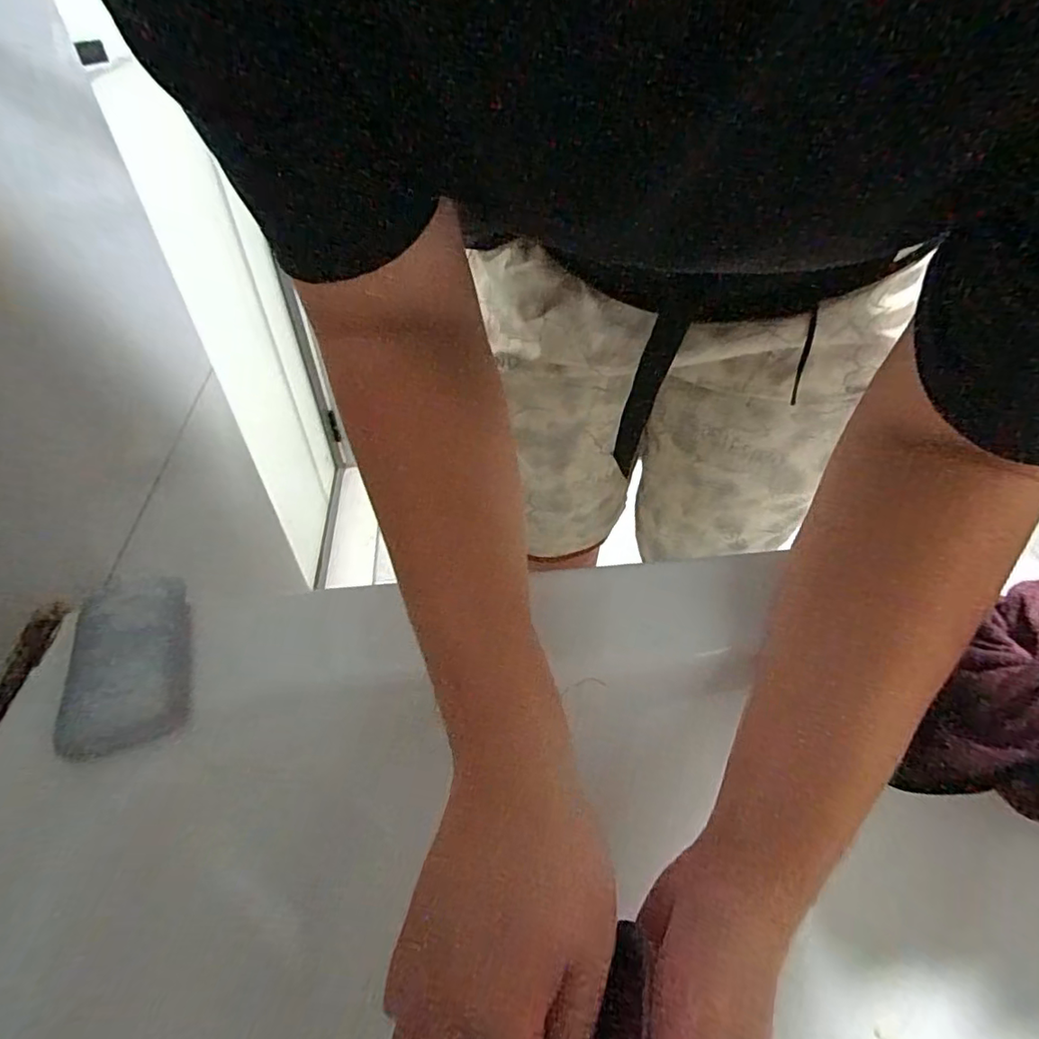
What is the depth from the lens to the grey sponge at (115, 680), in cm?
31.1
